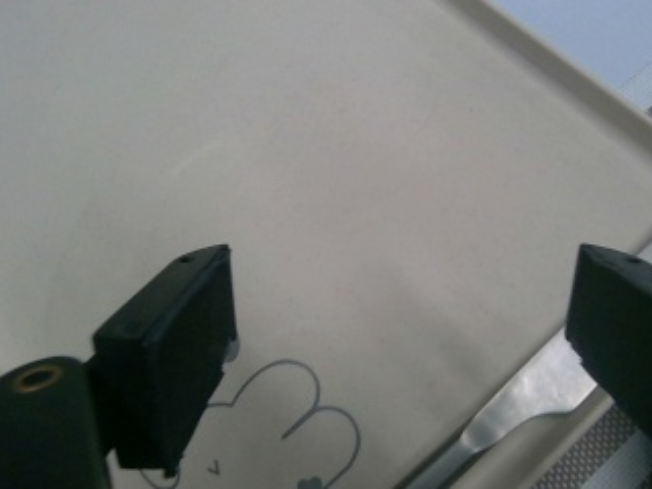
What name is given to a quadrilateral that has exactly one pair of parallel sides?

A trapezoid (or trapezium).

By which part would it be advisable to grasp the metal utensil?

By its handle, avoiding the blade.

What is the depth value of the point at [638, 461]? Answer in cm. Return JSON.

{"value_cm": 14.1}

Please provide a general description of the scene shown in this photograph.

The photograph looks down on a pale, flat surface with a raised rim, resembling a tray, with a dark line drawing near the bottom. A silver metal utensil lies along its lower right edge, with woven material visible beyond it. Two dark gripper fingers extend into the view from the left and right sides.

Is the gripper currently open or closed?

The gripper is open.

